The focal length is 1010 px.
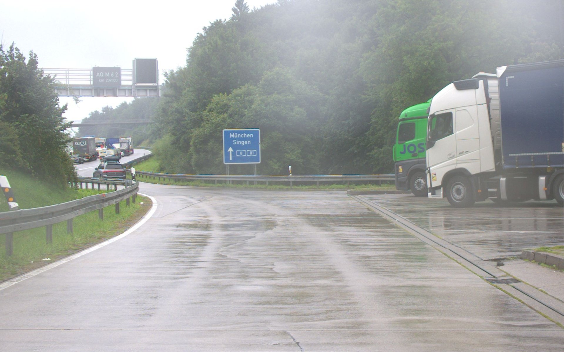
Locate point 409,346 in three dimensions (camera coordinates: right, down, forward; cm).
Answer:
(105, 142, 821)

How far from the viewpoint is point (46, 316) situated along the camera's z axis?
31.8 ft

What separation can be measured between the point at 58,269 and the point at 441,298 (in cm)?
576

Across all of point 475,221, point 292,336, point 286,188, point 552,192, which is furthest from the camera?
point 286,188

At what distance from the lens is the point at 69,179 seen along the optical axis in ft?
137

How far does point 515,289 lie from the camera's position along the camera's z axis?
39.4 ft

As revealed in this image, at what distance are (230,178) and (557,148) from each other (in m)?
38.2

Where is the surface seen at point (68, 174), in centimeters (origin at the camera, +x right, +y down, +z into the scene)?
(-870, 7, 4143)

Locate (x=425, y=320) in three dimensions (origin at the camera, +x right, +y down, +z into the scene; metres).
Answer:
(1.40, 1.42, 9.71)

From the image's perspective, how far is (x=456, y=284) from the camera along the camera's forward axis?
40.7 feet

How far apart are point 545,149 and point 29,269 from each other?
17756 millimetres

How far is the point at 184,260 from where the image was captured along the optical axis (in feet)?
50.6

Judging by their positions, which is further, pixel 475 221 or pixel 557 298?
pixel 475 221

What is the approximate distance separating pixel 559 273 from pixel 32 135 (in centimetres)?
2488

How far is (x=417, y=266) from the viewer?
48.3ft

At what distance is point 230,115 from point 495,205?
4317 cm

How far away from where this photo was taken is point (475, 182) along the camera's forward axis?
29803mm

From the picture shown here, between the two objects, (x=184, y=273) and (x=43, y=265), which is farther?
(x=43, y=265)

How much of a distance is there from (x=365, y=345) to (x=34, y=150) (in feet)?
101

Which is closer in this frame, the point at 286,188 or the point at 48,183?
the point at 48,183

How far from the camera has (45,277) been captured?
13.3 meters

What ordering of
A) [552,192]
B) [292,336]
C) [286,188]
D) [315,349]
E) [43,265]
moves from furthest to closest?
[286,188] > [552,192] > [43,265] > [292,336] > [315,349]

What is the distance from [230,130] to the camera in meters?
66.4
